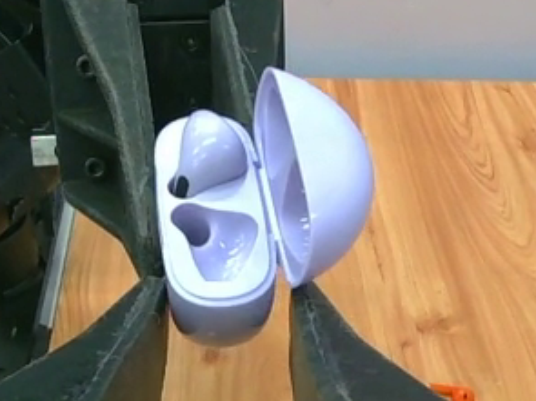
In reality, the white earbud near (213,158) is 1.3 centimeters wide.
The pale purple charging case near (293,216) and the white earbud near (213,158) sit about 2.0 centimeters from each other.
The estimated depth of the pale purple charging case near (293,216) from the camera is 12.7 centimeters.
